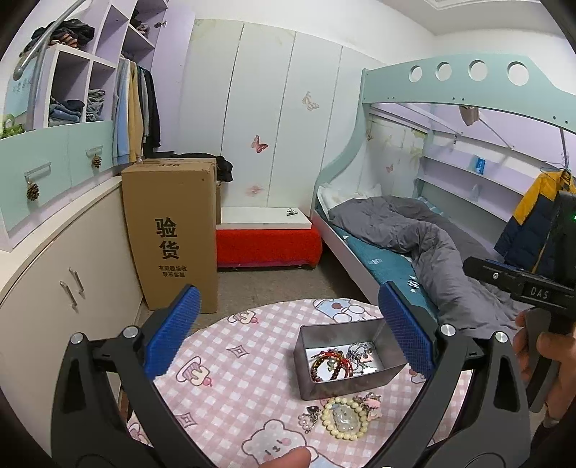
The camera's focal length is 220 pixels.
Q: What's the distance to the tall cardboard box located at column 173, row 234 from the camera position?
A. 1.902 m
B. 0.930 m
A: B. 0.930 m
Q: farther from camera: the grey metal tin located at column 317, row 387 or point column 337, row 126?
A. point column 337, row 126
B. the grey metal tin located at column 317, row 387
A: A. point column 337, row 126
Q: Quick one: the red bench located at column 266, row 241 or the round pink checked table located at column 223, row 396, which is farther out from the camera?
A. the red bench
B. the round pink checked table
A: A. the red bench
Q: Which is the more faraway one, point column 202, row 143 or point column 137, row 208?
A. point column 202, row 143
B. point column 137, row 208
A: A. point column 202, row 143
Q: Tell me the distance between the camera and point column 167, row 198.
A. 0.852 m
B. 1.718 m
A: A. 0.852 m
Q: closer to camera: point column 283, row 377 or point column 313, row 231?
A. point column 313, row 231
B. point column 283, row 377
A: B. point column 283, row 377
Q: Report the depth value at point column 209, row 344.
A. 0.293 m
B. 0.421 m
C. 0.607 m
A: A. 0.293 m
